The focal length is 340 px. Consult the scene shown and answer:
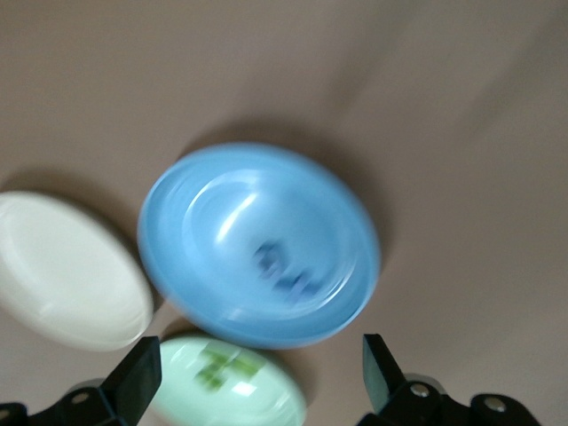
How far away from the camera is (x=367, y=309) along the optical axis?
0.333m

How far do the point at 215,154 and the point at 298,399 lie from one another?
0.998ft

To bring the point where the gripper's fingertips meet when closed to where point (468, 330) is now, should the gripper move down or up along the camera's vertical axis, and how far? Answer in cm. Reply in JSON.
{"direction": "down", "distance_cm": 5.0}

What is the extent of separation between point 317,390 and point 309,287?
0.603ft

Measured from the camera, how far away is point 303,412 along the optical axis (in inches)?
15.99

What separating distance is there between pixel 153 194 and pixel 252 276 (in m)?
0.118

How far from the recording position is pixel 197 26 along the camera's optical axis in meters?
0.228

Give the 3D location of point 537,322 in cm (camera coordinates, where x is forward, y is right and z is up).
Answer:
(29.9, 22.1, -9.5)

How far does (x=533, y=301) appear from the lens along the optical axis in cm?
28.8

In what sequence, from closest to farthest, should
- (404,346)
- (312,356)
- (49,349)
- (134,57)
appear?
(134,57) → (404,346) → (312,356) → (49,349)

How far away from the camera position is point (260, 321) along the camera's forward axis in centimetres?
33.8

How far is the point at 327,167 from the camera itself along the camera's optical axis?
26.1 centimetres

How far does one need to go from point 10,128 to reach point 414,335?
0.425 meters

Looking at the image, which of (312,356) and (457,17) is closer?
(457,17)

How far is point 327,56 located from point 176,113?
12.3cm

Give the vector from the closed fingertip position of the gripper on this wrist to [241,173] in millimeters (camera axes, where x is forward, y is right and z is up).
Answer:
(107, -24, 92)

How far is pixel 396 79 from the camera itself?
22.1 centimetres

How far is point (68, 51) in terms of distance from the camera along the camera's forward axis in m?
0.257

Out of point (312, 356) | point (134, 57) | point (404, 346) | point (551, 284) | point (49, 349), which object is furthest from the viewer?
point (49, 349)

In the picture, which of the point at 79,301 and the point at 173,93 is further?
the point at 79,301

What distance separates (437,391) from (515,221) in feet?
0.660

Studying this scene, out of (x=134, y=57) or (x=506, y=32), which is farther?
(x=134, y=57)

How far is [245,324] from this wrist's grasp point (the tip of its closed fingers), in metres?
0.186

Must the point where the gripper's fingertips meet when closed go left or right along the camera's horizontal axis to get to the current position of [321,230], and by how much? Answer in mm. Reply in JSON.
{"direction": "right", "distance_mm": 40}

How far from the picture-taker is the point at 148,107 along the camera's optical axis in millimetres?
268

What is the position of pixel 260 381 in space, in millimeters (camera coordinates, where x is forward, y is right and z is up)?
(407, -30, -198)

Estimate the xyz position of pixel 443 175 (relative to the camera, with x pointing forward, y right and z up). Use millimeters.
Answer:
(247, 114, 28)
